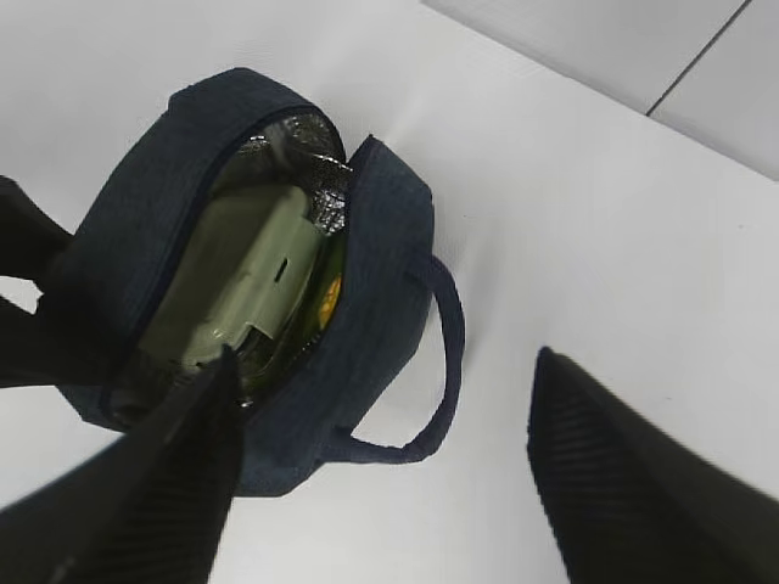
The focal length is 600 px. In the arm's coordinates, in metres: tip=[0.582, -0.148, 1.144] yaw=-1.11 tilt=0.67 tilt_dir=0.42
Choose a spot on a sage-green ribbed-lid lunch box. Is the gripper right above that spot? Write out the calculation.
Sage-green ribbed-lid lunch box: pixel (250, 286)
Spot straight below the gripper: (365, 413)
Error right in the image ≈ -0.072 m
Error up in the image ≈ 0.077 m
Image right, in the arm's axes = (cos(yaw), sin(yaw)) = (cos(-1.11), sin(-1.11)) = (0.445, -0.896)
Image up, in the arm's axes = (-sin(yaw), cos(yaw)) = (0.896, 0.445)
Move = error right × image right + error up × image up = -0.072 × (0.445, -0.896) + 0.077 × (0.896, 0.445) = (0.037, 0.099) m
Target = tip + move = (0.582, -0.148) + (0.037, 0.099) = (0.619, -0.049) m
Distance to move = √(0.037² + 0.099²) = 0.106 m
Lined up (within 0.02 m)? 0.106 ≥ 0.02, so no
